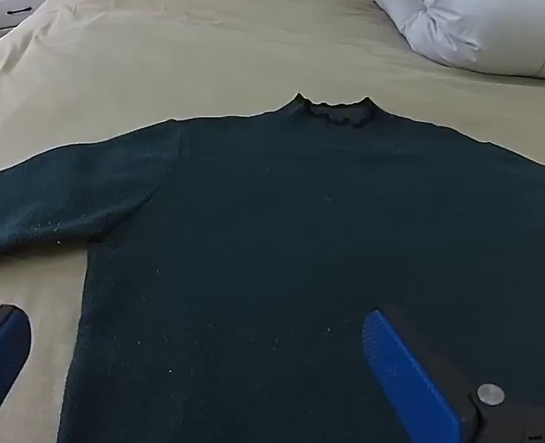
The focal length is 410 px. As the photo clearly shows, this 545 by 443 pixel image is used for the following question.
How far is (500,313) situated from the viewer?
0.28 meters

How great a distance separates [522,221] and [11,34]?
0.89 metres

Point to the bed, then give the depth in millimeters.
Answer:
[181,29], 638 millimeters

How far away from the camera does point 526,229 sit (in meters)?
0.34

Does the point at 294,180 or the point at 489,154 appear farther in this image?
the point at 489,154

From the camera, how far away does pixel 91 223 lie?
28.8 cm

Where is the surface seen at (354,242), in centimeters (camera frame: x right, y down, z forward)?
(6.4, 1.7, 31.1)

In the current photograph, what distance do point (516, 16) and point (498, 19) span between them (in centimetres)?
4.2

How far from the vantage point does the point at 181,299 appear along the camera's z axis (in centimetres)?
26.0

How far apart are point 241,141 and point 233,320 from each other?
195 mm

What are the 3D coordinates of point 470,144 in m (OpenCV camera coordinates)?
(0.237, -0.084, 0.434)

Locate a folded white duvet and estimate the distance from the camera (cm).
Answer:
(492, 9), 51.1 cm

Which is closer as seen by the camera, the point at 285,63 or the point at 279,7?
the point at 285,63

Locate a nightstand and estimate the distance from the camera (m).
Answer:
(16,2), 1.274 m

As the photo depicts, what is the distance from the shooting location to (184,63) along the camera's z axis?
529 millimetres

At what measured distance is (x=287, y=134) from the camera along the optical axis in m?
0.41

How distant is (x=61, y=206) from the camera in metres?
0.30

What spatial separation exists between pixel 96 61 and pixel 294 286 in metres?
0.46

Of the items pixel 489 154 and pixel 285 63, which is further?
pixel 285 63

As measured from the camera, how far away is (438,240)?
1.057 ft

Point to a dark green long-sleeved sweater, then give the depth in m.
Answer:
(294,247), 0.302 m
